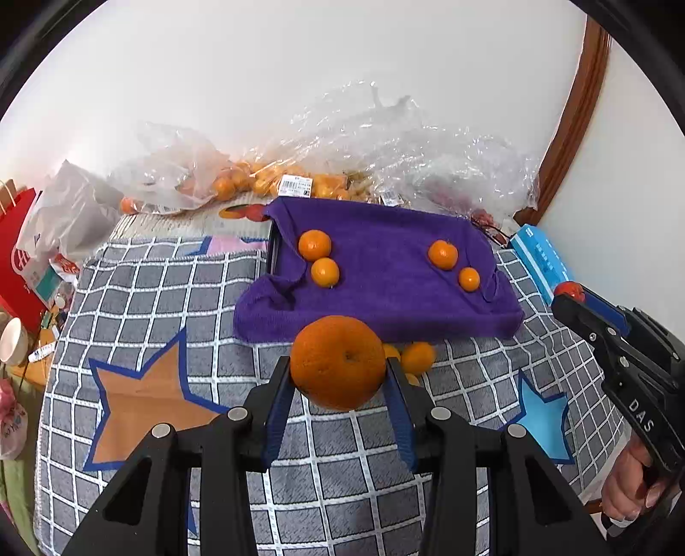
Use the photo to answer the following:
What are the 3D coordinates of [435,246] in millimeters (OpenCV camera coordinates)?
(135, -69, 343)

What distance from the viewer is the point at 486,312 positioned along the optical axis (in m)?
0.317

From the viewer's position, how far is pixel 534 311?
1.116 ft

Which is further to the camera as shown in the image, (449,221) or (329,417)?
(449,221)

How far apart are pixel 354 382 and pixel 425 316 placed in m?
0.181

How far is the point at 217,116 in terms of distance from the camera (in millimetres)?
349

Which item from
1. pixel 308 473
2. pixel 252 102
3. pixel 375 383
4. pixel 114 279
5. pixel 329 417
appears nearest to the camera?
pixel 375 383

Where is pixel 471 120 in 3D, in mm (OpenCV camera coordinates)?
(279, -370, 407)

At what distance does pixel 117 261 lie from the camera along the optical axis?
0.264 metres

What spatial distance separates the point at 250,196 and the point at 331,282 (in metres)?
0.240

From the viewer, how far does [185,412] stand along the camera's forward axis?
0.187m

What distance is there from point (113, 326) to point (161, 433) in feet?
0.828

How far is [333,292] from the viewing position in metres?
0.299

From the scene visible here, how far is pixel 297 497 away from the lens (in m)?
0.160

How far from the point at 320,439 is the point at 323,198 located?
0.310 metres

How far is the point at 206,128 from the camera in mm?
361

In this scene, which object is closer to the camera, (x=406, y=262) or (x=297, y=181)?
(x=406, y=262)
